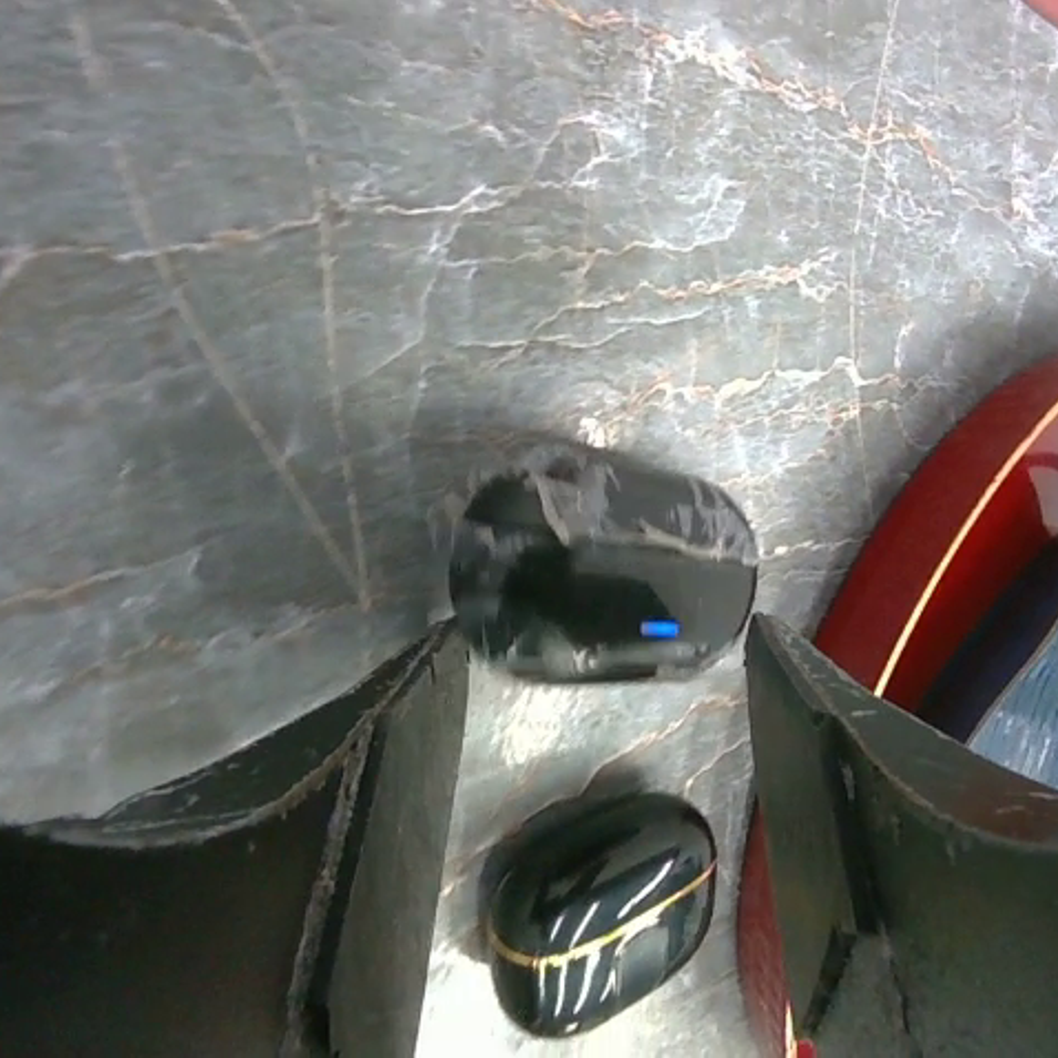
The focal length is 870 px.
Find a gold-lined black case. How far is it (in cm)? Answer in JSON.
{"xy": [600, 908], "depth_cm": 16.7}
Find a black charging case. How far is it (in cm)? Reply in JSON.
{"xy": [600, 561], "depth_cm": 13.7}
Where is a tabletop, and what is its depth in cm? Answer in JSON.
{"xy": [162, 262], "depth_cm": 11.3}
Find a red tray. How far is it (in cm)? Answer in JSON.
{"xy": [937, 527], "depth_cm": 20.8}
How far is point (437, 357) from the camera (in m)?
0.14
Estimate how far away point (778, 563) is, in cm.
20.6
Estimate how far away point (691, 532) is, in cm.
15.0
